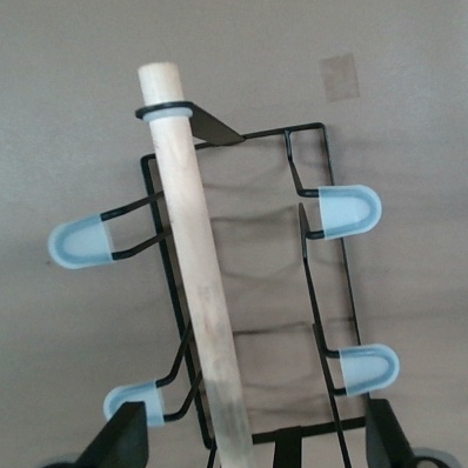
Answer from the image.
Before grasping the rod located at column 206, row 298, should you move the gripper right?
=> nope
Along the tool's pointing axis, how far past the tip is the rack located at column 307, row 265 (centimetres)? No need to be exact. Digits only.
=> 17
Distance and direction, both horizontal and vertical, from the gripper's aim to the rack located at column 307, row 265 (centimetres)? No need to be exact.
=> 3 right and 3 up
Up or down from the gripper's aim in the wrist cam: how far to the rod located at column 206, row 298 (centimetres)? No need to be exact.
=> 4 up
